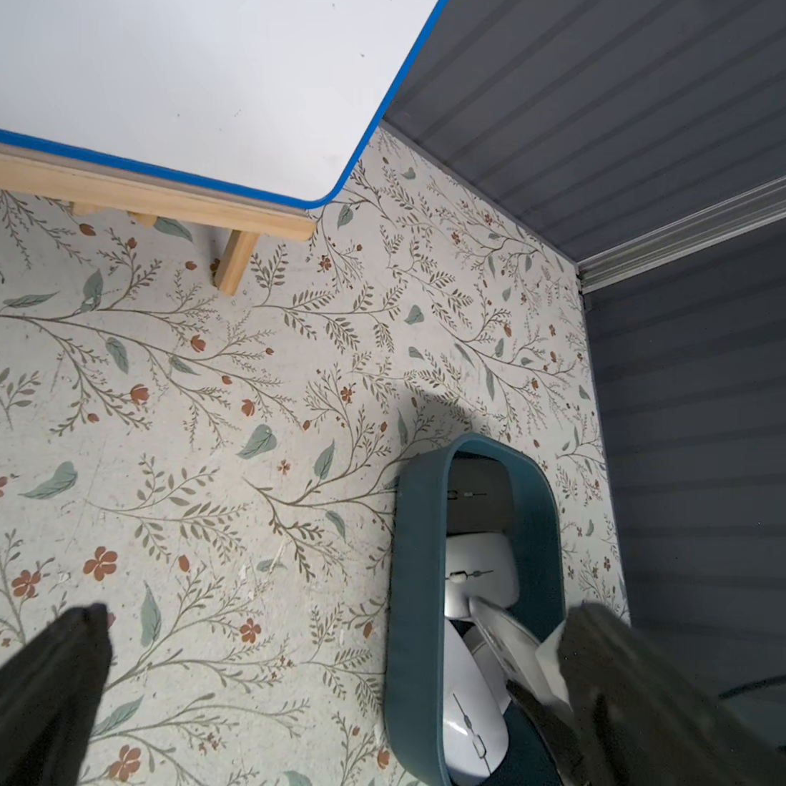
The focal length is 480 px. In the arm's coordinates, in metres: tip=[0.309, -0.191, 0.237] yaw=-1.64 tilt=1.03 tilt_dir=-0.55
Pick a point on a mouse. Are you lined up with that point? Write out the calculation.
Mouse: at (474, 724)
Spot straight below the gripper: (75, 590)
Gap right in the image ≈ 0.272 m
Gap up in the image ≈ -0.087 m
Image right, in the arm's axes = (cos(yaw), sin(yaw)) = (cos(-1.64), sin(-1.64)) = (-0.069, -0.998)
Image up, in the arm's axes = (-sin(yaw), cos(yaw)) = (0.998, -0.069)
Move = gap right × image right + gap up × image up = 0.272 × (-0.069, -0.998) + (-0.087) × (0.998, -0.069) = (-0.106, -0.265) m
Target = tip + move = (0.309, -0.191) + (-0.106, -0.265) = (0.203, -0.456) m
Distance to move = √((-0.106)² + (-0.265)²) = 0.285 m
Lined up (within 0.02 m)? 0.285 ≥ 0.02, so no
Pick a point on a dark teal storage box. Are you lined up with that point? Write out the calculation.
Dark teal storage box: at (412, 706)
Spot straight below the gripper: (75, 590)
Gap right in the image ≈ 0.212 m
Gap up in the image ≈ -0.070 m
Image right, in the arm's axes = (cos(yaw), sin(yaw)) = (cos(-1.64), sin(-1.64)) = (-0.069, -0.998)
Image up, in the arm's axes = (-sin(yaw), cos(yaw)) = (0.998, -0.069)
Move = gap right × image right + gap up × image up = 0.212 × (-0.069, -0.998) + (-0.070) × (0.998, -0.069) = (-0.084, -0.207) m
Target = tip + move = (0.309, -0.191) + (-0.084, -0.207) = (0.225, -0.398) m
Distance to move = √((-0.084)² + (-0.207)²) = 0.223 m
Lined up (within 0.02 m)? 0.223 ≥ 0.02, so no
